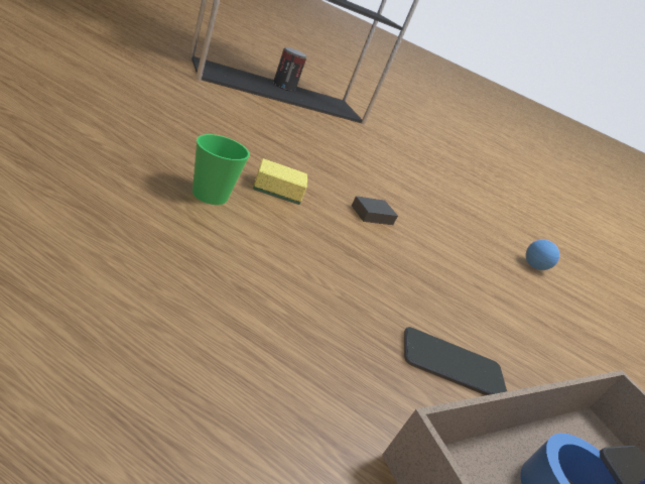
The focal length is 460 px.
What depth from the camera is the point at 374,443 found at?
18.63 inches

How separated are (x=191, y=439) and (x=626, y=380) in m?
0.563

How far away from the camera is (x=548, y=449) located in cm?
48.5

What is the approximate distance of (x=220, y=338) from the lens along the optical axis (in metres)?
0.512

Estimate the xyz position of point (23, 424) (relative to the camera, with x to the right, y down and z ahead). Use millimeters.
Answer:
(-236, 144, 364)

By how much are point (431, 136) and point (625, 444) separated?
123.4 centimetres

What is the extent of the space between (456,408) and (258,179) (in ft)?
1.701

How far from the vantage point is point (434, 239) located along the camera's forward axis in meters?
0.941

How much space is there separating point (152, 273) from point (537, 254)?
0.781m

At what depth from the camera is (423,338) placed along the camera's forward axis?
637 mm

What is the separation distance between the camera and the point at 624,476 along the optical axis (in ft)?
1.557

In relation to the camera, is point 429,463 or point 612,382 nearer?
point 429,463

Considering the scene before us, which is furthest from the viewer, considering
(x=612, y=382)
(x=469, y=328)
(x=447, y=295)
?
(x=447, y=295)

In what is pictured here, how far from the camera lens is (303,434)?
0.451m

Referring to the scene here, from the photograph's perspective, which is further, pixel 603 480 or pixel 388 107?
pixel 388 107

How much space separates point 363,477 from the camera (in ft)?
1.432

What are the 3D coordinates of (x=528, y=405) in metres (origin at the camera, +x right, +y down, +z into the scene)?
(0.240, 0.191, 0.537)
